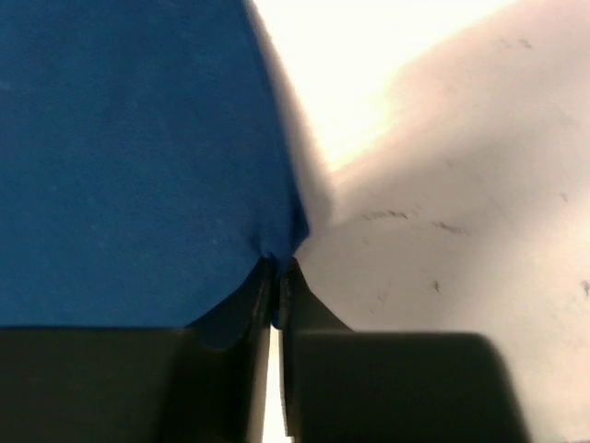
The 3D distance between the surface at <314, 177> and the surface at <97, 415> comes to 107 mm.
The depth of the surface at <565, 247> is 126 mm.
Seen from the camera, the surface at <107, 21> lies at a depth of 112 mm.
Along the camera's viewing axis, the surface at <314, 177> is 128 mm out.
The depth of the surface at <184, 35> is 111 mm.
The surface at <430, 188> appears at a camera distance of 123 mm.
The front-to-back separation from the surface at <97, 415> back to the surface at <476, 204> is 94 mm.
